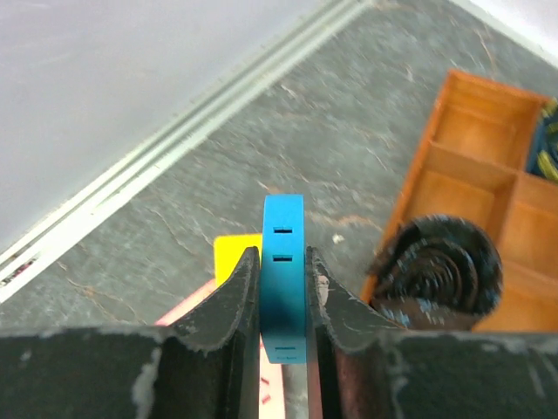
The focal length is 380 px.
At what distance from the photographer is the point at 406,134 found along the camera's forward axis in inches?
15.82

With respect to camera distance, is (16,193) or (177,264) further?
(16,193)

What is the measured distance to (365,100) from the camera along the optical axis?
0.421 m

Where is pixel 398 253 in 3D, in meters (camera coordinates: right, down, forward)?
(0.093, 0.034, 0.291)

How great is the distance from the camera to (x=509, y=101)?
362 mm

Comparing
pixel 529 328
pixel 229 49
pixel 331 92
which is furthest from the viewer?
pixel 229 49

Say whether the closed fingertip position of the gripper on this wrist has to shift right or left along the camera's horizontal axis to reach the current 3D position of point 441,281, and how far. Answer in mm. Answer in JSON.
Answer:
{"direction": "right", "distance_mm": 133}

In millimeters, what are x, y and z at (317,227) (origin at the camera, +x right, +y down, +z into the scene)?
(39, 18, 375)

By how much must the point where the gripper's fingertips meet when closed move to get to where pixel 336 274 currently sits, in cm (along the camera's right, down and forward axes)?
(5.2, 4.3, 20.8)

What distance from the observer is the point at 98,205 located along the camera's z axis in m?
0.417

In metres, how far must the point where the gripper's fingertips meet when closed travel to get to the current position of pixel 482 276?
0.209

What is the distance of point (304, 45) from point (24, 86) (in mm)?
300

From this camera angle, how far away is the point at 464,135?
39.1 centimetres

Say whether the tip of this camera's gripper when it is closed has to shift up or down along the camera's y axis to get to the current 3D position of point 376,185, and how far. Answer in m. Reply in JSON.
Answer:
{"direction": "up", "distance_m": 0.044}

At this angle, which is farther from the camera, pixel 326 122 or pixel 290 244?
pixel 326 122

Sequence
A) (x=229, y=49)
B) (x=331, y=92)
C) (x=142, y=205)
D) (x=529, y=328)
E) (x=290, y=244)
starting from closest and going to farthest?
(x=290, y=244) < (x=529, y=328) < (x=142, y=205) < (x=331, y=92) < (x=229, y=49)

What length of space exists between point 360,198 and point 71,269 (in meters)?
0.300

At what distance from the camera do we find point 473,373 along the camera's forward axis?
0.031m

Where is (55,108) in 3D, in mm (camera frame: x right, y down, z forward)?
(-216, -97, 368)

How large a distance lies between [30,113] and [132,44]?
0.380ft

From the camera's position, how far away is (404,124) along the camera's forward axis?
0.406m

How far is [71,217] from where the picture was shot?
43.2cm

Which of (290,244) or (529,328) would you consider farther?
(529,328)

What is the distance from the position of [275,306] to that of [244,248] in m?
0.151

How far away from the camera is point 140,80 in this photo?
0.416 m

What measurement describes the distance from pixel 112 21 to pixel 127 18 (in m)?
0.016

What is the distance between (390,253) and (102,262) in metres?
0.281
